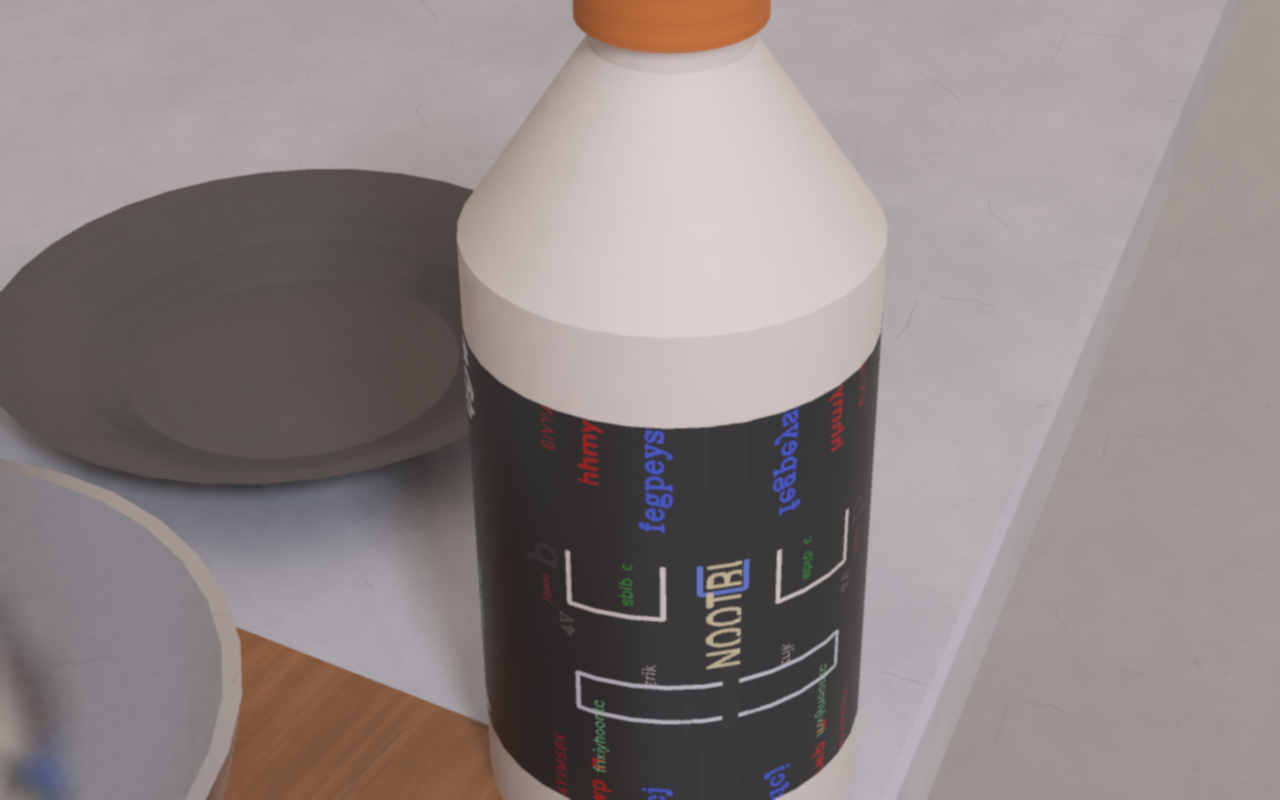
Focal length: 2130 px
### What's the distance from my viewpoint to the plate @ x=246, y=329, in metres?
approximately 0.525 metres

### I'd like the distance from the camera to the point at x=1234, y=71. [metres]
approximately 2.121 metres

### nearer the camera? the point at x=522, y=719 or the point at x=1193, y=360
the point at x=522, y=719

### Has the point at x=1224, y=389 got more than 3 metres of space between it and the camera?
nope

### For my depth test, please say which of the point at x=1090, y=606 and the point at x=652, y=26 is the farther object.
the point at x=1090, y=606

### What depth does the camera see the point at x=86, y=182 at, in metres?
approximately 0.599 metres

